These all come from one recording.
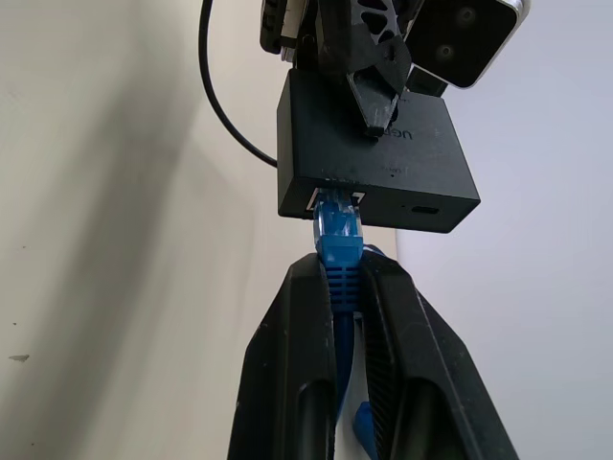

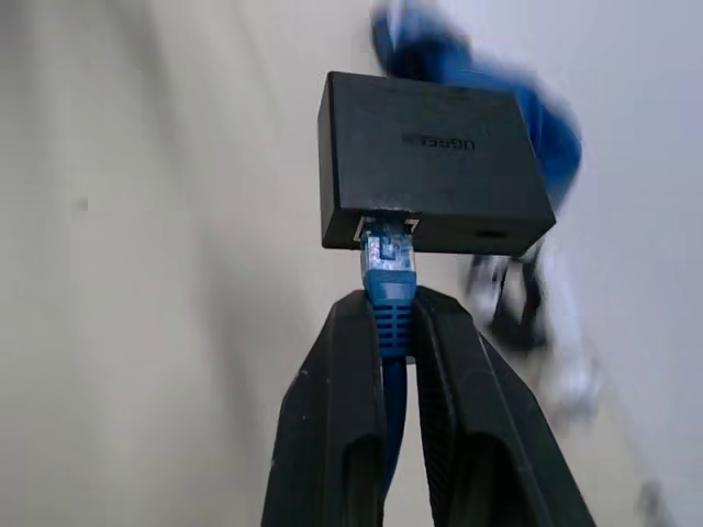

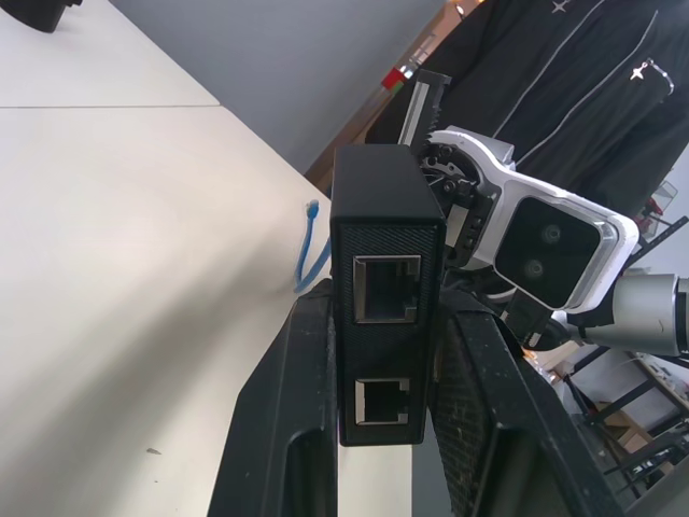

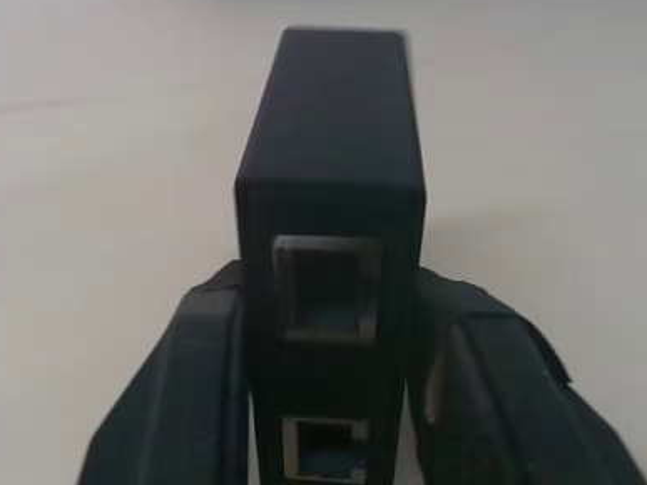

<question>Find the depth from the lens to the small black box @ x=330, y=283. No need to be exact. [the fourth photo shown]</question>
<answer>~8 cm.</answer>
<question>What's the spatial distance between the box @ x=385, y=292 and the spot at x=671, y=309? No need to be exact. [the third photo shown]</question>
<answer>~28 cm.</answer>
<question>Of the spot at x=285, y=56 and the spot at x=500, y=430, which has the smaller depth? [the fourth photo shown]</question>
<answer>The spot at x=500, y=430.</answer>
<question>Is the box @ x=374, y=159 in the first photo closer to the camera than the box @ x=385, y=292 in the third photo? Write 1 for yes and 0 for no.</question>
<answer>0</answer>
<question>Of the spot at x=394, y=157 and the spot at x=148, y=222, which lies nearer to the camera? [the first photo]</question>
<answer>The spot at x=394, y=157.</answer>
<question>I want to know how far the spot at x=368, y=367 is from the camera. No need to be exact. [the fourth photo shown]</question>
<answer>~8 cm.</answer>
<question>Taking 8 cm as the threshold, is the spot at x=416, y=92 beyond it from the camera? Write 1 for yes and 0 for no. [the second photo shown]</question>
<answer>1</answer>
